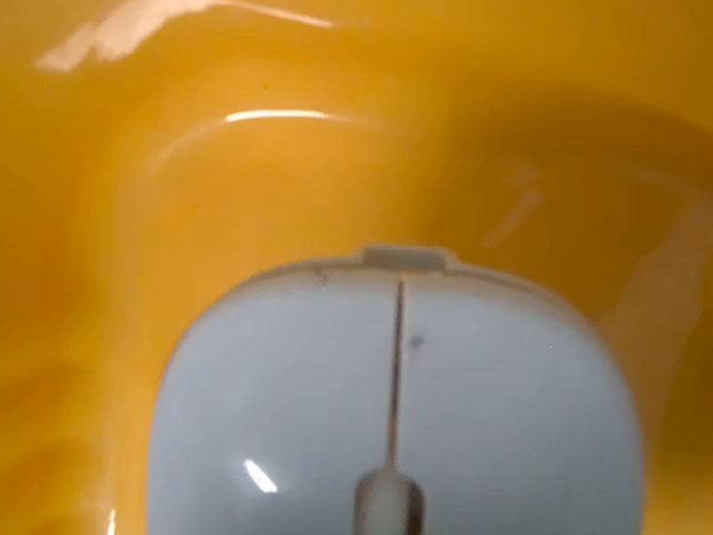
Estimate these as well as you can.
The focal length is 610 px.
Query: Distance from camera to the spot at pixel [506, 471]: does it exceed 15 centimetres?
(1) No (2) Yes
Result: 1
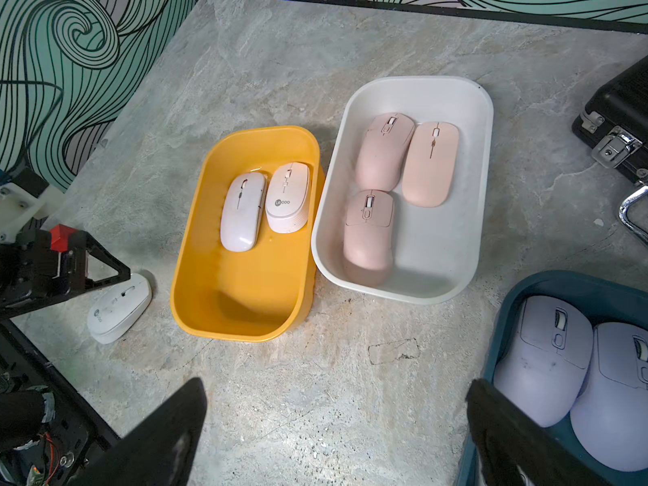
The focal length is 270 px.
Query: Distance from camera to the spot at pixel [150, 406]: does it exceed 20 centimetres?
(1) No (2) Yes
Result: 2
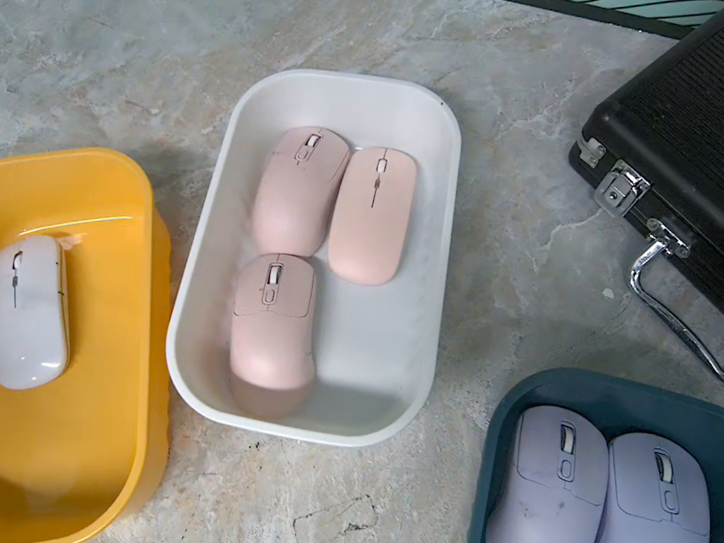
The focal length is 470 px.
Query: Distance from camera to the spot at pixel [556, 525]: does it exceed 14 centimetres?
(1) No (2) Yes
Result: 2
